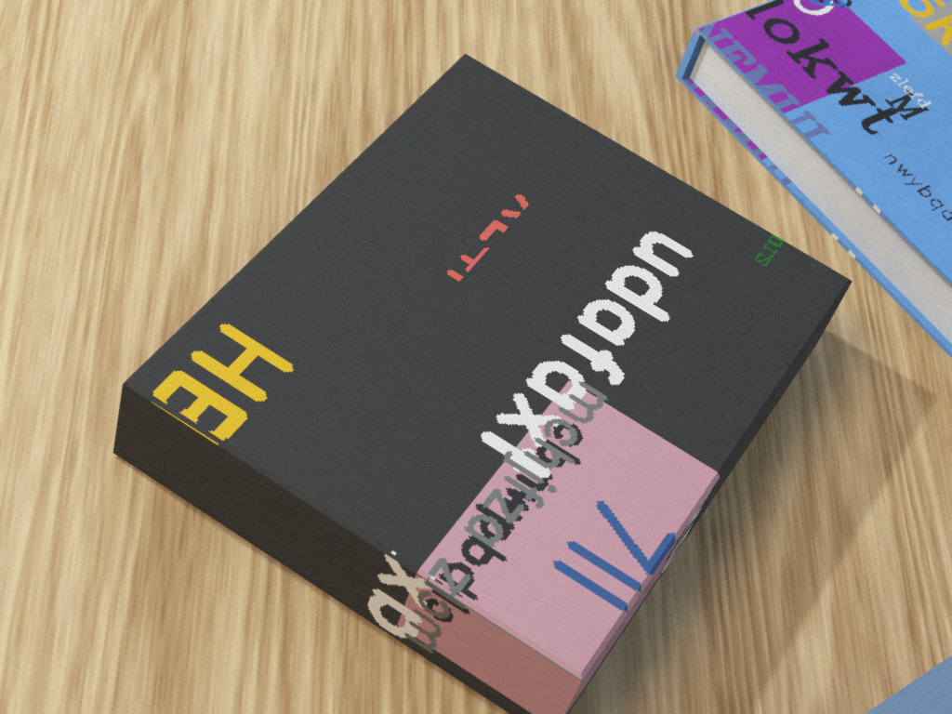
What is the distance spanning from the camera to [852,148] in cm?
42.2

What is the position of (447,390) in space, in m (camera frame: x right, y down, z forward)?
(-0.005, 0.006, 0.346)

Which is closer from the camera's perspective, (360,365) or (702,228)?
(360,365)

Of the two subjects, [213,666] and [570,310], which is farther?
[570,310]

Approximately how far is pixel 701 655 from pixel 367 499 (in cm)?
6.9

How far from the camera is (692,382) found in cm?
36.0

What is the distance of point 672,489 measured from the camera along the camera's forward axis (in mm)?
343

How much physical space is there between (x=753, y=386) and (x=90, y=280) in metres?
0.127

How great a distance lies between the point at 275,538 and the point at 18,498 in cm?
4.5

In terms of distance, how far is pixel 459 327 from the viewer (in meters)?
0.355

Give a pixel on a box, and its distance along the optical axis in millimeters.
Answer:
(483, 384), 348 millimeters

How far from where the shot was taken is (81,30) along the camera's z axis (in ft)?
1.357

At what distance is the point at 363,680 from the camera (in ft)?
1.082

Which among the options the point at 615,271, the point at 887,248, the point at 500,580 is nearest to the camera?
the point at 500,580

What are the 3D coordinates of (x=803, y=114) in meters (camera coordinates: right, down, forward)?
(0.071, -0.053, 0.425)

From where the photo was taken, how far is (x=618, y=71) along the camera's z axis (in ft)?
1.458

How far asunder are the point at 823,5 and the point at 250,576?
0.204 meters

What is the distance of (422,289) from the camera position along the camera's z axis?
0.359 m
